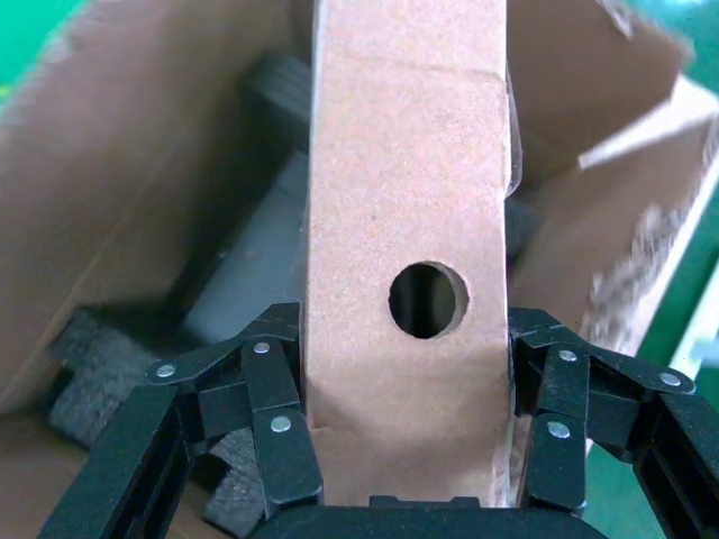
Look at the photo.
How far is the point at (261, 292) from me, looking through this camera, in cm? about 48.8 centimetres
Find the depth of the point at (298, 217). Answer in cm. about 49.1 centimetres
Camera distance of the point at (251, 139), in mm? about 439 millimetres
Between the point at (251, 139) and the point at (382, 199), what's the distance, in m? about 0.349 metres
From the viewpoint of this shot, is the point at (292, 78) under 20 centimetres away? no
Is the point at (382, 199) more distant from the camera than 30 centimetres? no
